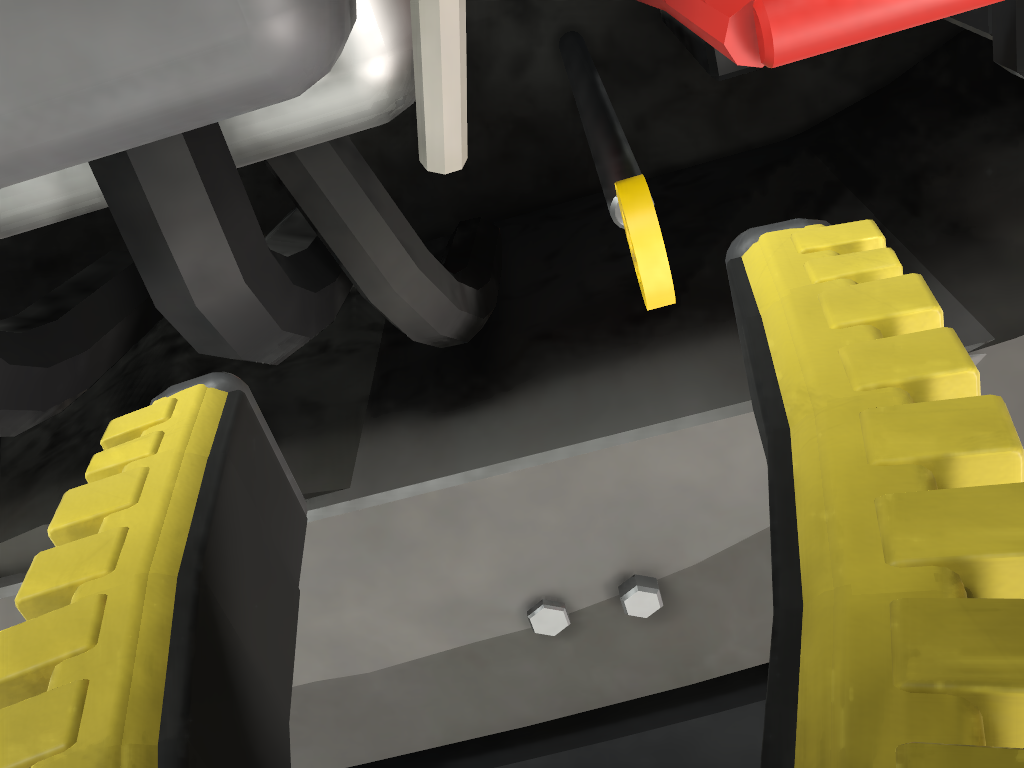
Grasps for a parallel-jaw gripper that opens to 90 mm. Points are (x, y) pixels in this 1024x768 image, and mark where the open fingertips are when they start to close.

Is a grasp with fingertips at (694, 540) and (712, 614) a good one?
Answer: No

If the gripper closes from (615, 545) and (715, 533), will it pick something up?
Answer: No

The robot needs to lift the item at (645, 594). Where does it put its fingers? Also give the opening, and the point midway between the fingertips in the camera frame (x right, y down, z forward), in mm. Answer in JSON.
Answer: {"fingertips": [[591, 599], [687, 583]], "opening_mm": 39, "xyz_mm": [51, 83, 382]}

